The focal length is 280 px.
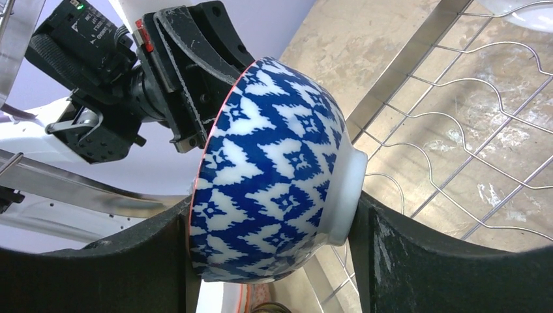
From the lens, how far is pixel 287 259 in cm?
10.2

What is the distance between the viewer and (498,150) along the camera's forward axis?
254mm

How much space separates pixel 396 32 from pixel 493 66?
0.17 m

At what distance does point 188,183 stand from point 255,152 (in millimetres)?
843

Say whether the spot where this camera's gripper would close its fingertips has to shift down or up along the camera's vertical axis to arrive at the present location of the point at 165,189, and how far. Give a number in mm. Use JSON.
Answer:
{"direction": "down", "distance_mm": 71}

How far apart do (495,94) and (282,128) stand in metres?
0.28

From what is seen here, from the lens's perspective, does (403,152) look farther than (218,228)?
Yes

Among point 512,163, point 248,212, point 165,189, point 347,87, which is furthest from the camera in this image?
point 165,189

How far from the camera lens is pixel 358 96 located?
43.8cm

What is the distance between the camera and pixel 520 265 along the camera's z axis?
3.3cm

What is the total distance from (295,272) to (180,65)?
308mm

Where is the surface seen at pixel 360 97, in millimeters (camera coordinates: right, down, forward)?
(121, -97, 432)

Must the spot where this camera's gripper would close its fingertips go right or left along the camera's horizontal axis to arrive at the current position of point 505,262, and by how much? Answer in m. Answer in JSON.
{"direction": "right", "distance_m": 0.028}

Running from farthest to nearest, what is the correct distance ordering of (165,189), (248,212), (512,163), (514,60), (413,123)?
(165,189)
(413,123)
(514,60)
(512,163)
(248,212)

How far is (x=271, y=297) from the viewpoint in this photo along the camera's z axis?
409 mm

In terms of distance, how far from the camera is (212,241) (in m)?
0.08

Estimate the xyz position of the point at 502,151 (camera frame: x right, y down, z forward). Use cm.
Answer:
(19.8, -0.9, 25.2)

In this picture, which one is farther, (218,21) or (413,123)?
(413,123)

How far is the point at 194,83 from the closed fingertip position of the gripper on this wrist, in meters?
0.11

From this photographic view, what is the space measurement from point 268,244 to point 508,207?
23.6 cm

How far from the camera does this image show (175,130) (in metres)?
0.21

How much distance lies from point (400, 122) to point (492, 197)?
0.13m

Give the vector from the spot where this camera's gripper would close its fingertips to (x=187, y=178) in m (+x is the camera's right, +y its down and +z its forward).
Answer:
(-0.290, 0.039, 0.724)

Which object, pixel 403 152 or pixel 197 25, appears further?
pixel 403 152

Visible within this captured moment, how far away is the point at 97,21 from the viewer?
0.734ft

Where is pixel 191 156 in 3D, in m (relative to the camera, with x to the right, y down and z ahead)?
(-0.269, -0.015, 0.843)

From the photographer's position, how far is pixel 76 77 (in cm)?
23.8
